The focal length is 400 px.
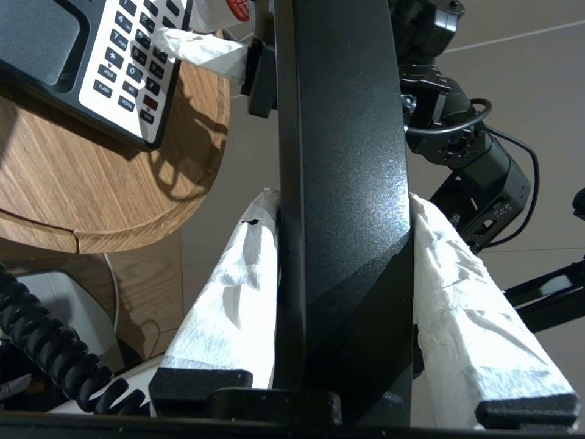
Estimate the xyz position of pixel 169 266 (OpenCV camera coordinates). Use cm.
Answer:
(-37.8, 14.5, 124.1)

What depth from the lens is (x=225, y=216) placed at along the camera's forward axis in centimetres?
123.4

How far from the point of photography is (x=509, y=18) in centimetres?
87.5

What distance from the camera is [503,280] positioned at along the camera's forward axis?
0.87 m

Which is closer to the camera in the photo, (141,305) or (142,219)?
(142,219)

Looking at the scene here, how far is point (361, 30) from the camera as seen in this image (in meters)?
0.10

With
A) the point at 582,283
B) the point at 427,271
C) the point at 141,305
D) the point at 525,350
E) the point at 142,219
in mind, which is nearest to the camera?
the point at 525,350

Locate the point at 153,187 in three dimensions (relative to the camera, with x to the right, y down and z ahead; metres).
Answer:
(-0.132, -0.031, 0.386)

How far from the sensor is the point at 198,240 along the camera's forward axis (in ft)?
4.19

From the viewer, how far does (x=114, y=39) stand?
0.994ft

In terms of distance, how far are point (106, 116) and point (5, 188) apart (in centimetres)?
8.3

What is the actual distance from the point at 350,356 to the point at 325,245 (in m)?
0.03

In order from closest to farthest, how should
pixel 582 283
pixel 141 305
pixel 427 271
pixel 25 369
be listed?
pixel 427 271
pixel 582 283
pixel 25 369
pixel 141 305

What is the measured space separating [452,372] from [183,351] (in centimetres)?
4.6

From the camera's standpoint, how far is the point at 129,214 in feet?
1.17

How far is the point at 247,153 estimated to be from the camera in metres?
1.21

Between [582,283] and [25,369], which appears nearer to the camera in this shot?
[582,283]

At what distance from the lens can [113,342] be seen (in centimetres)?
74.7

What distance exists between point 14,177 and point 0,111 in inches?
1.67

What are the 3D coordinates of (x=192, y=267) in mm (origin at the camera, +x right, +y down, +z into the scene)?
(-314, 154, 1271)

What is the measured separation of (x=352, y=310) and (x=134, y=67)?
301 mm

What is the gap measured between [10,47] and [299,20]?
0.741 ft

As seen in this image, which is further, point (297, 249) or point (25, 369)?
point (25, 369)
